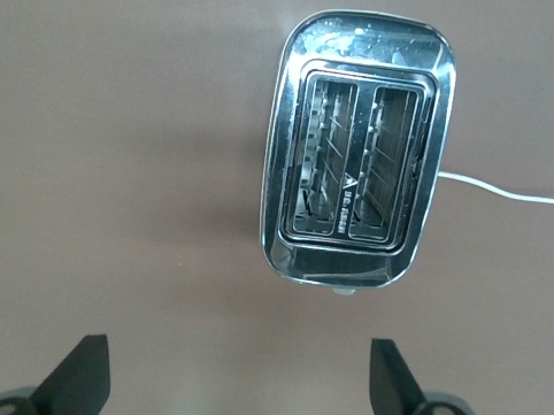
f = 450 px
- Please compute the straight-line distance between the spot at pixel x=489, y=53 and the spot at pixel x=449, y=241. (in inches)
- 9.8 inches.
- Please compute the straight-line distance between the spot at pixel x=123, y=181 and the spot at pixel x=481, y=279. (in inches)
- 20.1 inches.
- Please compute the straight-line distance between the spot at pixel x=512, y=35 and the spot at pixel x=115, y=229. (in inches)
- 22.2 inches.
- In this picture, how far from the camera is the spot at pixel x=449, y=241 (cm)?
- 61.2 centimeters.
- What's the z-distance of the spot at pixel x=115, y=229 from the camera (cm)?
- 60.2 centimeters.
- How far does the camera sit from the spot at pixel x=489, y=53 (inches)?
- 21.2 inches.
